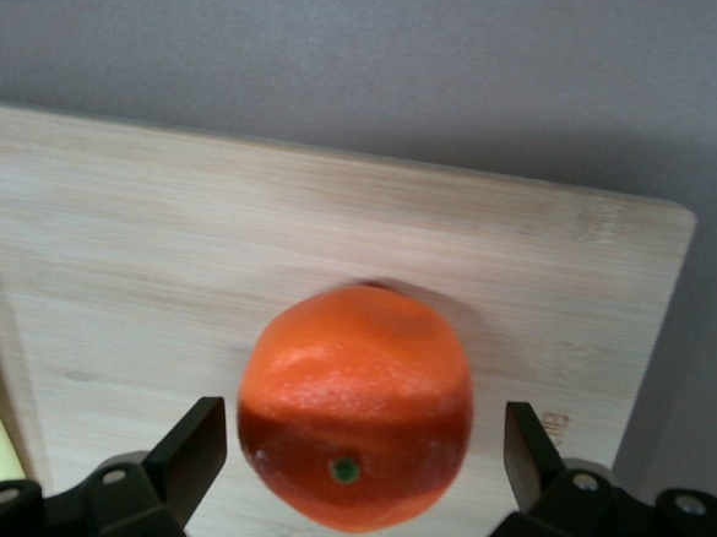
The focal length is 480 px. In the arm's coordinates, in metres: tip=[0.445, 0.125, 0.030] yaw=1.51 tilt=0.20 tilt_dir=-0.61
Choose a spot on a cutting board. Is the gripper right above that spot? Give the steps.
Cutting board: at (156, 243)
Spot straight below the gripper: (366, 427)
Error right in the picture ≈ -0.081 m
Error up in the picture ≈ 0.060 m
Picture right, in the arm's axes = (cos(yaw), sin(yaw)) = (cos(1.51), sin(1.51)) = (0.061, 0.998)
Picture up, in the arm's axes = (-sin(yaw), cos(yaw)) = (-0.998, 0.061)
Move = error right × picture right + error up × picture up = -0.081 × (0.061, 0.998) + 0.060 × (-0.998, 0.061) = (-0.065, -0.077) m
Target = tip + move = (0.445, 0.125) + (-0.065, -0.077) = (0.380, 0.048) m
Distance to move = √((-0.065)² + (-0.077)²) = 0.101 m
Lined up (within 0.02 m)? 0.101 ≥ 0.02, so no
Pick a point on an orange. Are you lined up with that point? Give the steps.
Orange: at (356, 408)
Spot straight below the gripper: (366, 427)
Error right in the picture ≈ 0.003 m
Error up in the picture ≈ 0.027 m
Picture right, in the arm's axes = (cos(yaw), sin(yaw)) = (cos(1.51), sin(1.51)) = (0.061, 0.998)
Picture up, in the arm's axes = (-sin(yaw), cos(yaw)) = (-0.998, 0.061)
Move = error right × picture right + error up × picture up = 0.003 × (0.061, 0.998) + 0.027 × (-0.998, 0.061) = (-0.027, 0.005) m
Target = tip + move = (0.445, 0.125) + (-0.027, 0.005) = (0.418, 0.130) m
Distance to move = √((-0.027)² + 0.005²) = 0.027 m
Lined up (within 0.02 m)? 0.027 ≥ 0.02, so no
